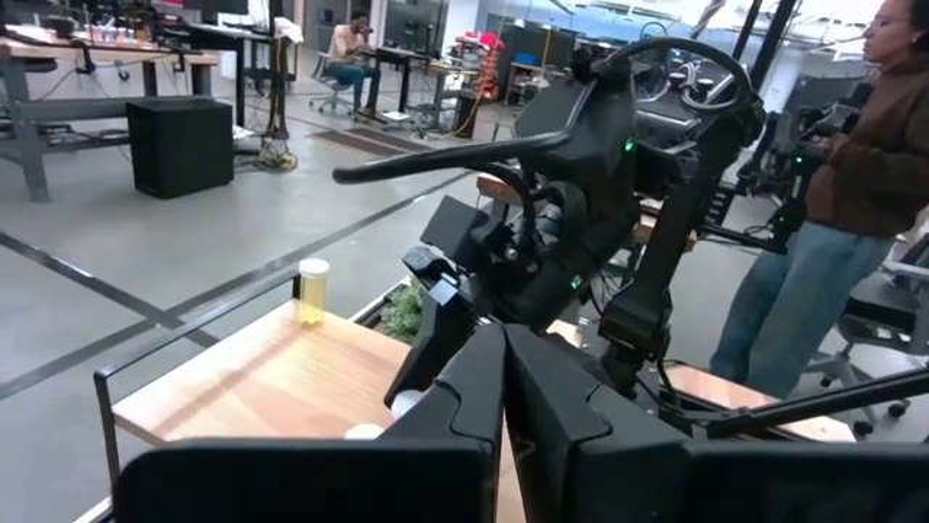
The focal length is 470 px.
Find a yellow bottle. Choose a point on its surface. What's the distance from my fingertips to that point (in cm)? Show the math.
Where the fingertips would meet: at (511, 347), depth ≈ 11.0 cm
Yellow bottle: at (314, 268), depth ≈ 43.5 cm
Ahead = object depth − fingertip depth = 43.5 − 11.0 = 32.5 cm
Right of the fingertips ≈ -15.2 cm
Down from the fingertips ≈ -1.7 cm
Distance = √(ahead² + right² + down²) = √(32.5² + (-15.2)² + (-1.7)²) = 35.9 cm
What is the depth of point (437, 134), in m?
5.346
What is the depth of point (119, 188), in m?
2.850
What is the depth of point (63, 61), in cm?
258.2
